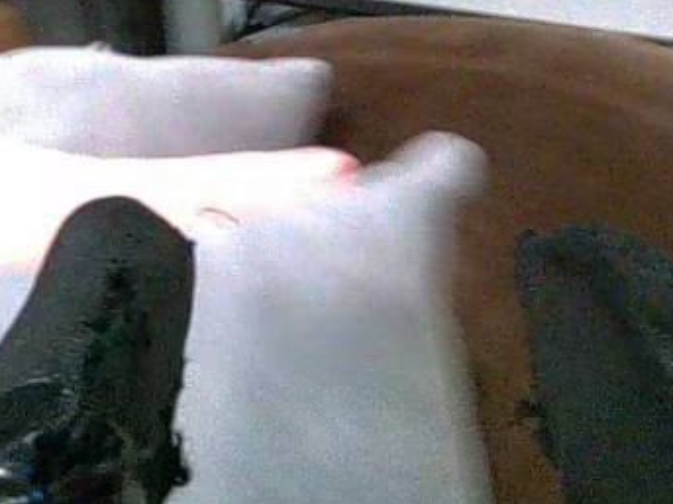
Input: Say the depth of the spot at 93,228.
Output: 8.6 cm
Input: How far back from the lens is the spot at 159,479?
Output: 7.5 cm
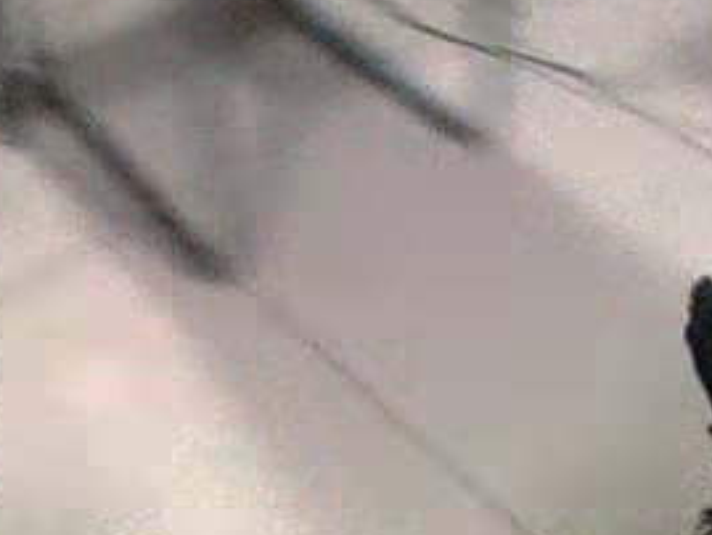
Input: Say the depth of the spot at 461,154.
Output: 109.8 cm
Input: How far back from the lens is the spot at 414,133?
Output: 111.3 cm
